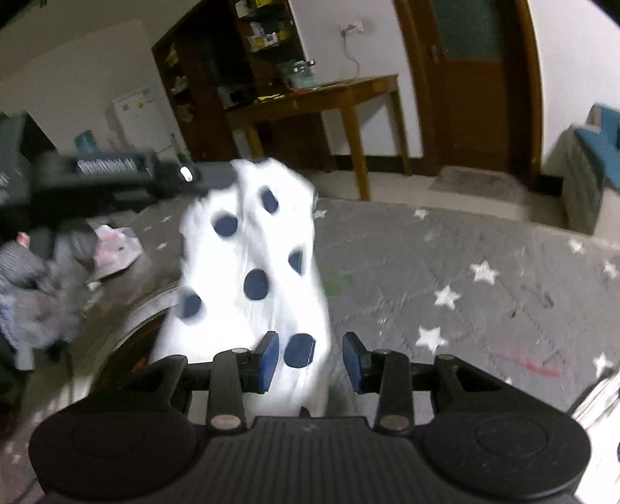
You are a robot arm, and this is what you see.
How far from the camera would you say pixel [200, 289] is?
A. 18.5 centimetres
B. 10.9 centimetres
A

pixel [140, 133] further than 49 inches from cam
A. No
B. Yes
B

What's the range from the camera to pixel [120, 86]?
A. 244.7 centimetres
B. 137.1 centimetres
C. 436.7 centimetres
A

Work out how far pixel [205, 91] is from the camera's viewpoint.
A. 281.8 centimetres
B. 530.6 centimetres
A

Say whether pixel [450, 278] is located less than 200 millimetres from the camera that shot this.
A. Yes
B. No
B

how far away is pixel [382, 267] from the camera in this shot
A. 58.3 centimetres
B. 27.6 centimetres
B

